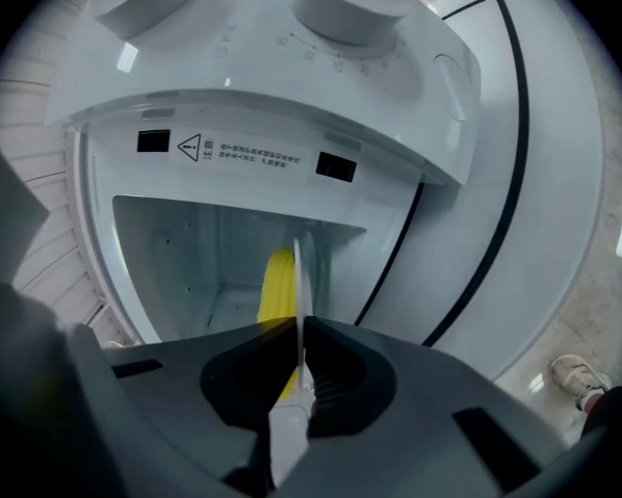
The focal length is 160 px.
### What distance separates point (180, 198) from the camera?
[A] 8.0 cm
[B] 15.3 cm
A

### What distance separates point (219, 193) from the camera?
[A] 8.4 cm
[B] 4.6 cm
[C] 2.5 cm
[D] 15.5 cm
A

### What distance separates point (202, 251) from the camera?
[A] 28.4 cm
[B] 18.6 cm
A

### What distance separates point (278, 190) from the camera?
[A] 4.7 cm
[B] 9.0 cm
B

### What distance separates point (215, 258) from the camera?
[A] 34.7 cm
[B] 24.6 cm
A

### What distance separates point (359, 304) from the camera?
[A] 10.8 cm
[B] 7.3 cm
[C] 4.9 cm
[D] 16.0 cm
D

